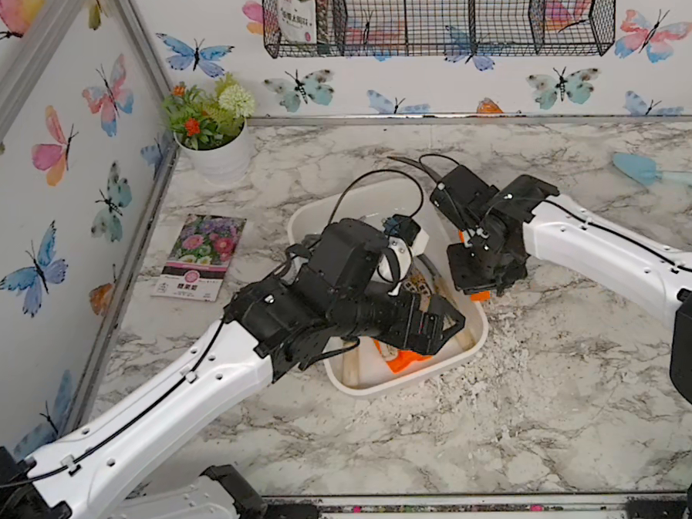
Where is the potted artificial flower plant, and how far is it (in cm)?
(210, 131), 102.2 cm
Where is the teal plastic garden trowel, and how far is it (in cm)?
(645, 168), 115.2 cm
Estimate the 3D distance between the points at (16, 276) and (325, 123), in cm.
61.3
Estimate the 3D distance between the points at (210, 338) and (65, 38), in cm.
58.3
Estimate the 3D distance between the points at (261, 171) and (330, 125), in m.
0.180
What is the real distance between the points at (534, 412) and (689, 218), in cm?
48.1
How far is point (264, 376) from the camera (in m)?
0.510
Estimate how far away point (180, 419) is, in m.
0.454
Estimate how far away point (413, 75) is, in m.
1.213
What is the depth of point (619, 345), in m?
0.923
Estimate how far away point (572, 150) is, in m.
1.185
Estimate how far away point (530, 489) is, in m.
0.792
